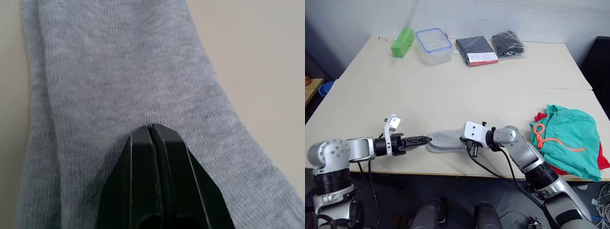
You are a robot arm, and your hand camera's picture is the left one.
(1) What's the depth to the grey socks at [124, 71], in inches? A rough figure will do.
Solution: 4 inches
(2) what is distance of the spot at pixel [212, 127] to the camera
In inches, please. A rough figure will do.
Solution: 4 inches
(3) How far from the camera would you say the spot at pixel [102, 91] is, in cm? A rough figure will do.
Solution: 10 centimeters
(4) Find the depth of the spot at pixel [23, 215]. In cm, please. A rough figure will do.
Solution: 7 centimeters
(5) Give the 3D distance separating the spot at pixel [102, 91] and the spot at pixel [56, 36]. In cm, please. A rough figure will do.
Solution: 3 centimeters
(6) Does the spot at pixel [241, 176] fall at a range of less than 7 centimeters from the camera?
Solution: no
